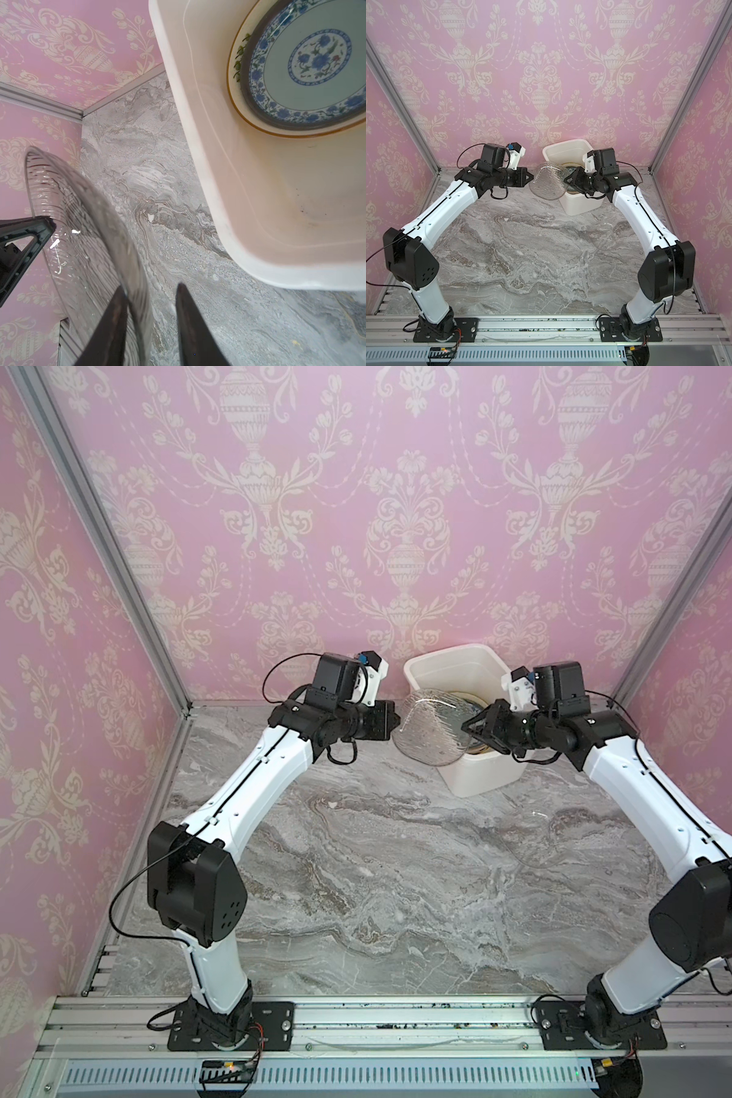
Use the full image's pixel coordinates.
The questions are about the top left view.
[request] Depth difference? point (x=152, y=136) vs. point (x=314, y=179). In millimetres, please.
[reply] It's 184 millimeters farther away.
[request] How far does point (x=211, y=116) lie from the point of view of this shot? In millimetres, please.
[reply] Approximately 227 millimeters.
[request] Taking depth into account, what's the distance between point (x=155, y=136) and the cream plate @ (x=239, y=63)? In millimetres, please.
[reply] approx 237 millimeters
